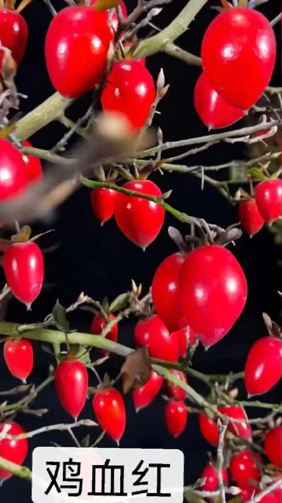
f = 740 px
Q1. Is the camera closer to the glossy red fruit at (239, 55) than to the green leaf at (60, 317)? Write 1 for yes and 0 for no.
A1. 1

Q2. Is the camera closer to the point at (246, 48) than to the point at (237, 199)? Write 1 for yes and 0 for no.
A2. 1

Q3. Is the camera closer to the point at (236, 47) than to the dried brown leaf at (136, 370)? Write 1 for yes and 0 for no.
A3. 1

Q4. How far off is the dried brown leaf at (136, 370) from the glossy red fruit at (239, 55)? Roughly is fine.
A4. 10 centimeters.

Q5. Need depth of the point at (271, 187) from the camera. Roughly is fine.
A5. 23 centimeters.

